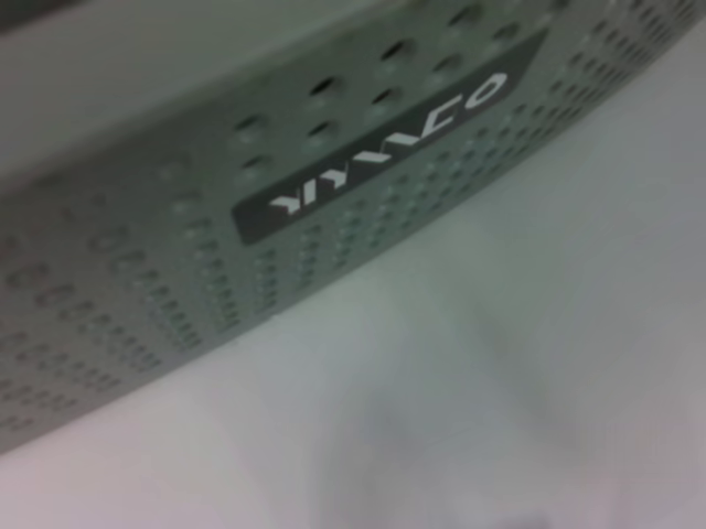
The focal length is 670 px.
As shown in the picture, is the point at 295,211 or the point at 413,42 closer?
the point at 413,42

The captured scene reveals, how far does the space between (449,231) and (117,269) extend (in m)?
0.137

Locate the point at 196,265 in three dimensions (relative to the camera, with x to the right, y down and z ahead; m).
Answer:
(-0.024, -0.001, 0.110)

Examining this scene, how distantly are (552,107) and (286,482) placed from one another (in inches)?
4.80

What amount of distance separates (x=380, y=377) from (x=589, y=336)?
0.219 feet

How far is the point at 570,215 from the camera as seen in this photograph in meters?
0.219

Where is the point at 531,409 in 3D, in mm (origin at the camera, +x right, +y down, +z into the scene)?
(55, 42, 202)

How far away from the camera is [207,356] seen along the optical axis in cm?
19.6

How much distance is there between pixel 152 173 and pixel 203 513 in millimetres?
138

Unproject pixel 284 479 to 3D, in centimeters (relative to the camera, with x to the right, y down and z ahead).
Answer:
(-1.7, 6.0, 19.0)

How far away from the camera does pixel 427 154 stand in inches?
5.03

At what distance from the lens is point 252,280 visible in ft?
0.449

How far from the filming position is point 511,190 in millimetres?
219

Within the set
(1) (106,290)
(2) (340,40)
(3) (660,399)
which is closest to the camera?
(2) (340,40)

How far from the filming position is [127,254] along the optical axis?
0.297ft

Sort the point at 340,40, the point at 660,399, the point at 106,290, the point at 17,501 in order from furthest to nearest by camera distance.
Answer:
the point at 660,399 > the point at 17,501 > the point at 106,290 > the point at 340,40

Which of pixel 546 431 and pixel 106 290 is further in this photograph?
pixel 546 431

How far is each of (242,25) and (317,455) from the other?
0.521 ft

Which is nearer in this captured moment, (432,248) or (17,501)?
(17,501)

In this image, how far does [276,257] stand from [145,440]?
0.289 ft

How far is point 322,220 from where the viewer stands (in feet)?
0.416

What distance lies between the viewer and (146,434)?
190 mm

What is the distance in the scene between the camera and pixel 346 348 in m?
0.201
